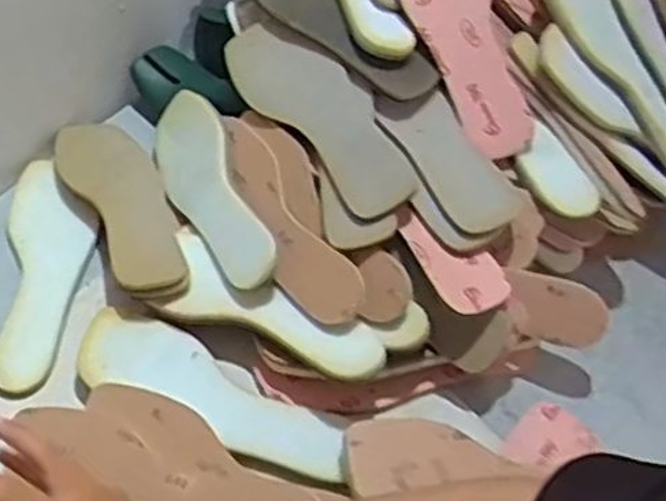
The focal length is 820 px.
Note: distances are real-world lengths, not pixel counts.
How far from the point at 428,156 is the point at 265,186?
0.142m

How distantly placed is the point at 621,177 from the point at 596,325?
0.472 ft

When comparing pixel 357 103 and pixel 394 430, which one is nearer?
pixel 394 430

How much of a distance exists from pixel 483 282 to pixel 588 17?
270mm

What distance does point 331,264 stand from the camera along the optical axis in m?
0.665

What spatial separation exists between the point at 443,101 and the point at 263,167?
0.542 ft

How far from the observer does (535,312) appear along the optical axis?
67.8cm

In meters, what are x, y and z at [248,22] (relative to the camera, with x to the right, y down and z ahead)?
(-0.085, -0.228, 0.806)

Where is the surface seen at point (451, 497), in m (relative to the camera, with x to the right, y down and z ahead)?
(0.063, 0.132, 0.470)

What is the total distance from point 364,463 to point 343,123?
0.911 ft

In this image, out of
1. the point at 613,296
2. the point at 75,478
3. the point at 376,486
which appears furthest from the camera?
the point at 613,296

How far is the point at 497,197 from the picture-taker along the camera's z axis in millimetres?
693

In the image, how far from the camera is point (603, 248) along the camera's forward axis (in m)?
0.794

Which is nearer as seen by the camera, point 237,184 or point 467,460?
point 467,460

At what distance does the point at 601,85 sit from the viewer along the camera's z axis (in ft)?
2.427

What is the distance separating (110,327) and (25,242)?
14.5cm

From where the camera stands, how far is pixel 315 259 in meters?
0.675

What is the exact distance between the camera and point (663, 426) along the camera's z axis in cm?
71.8

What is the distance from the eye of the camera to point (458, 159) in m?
0.704

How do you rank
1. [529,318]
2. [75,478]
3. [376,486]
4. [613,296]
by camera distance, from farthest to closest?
1. [613,296]
2. [529,318]
3. [376,486]
4. [75,478]

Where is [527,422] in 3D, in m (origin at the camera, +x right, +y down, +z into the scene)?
(0.153, 0.135, 0.695)

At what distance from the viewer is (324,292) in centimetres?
65.9

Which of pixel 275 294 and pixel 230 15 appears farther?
pixel 230 15
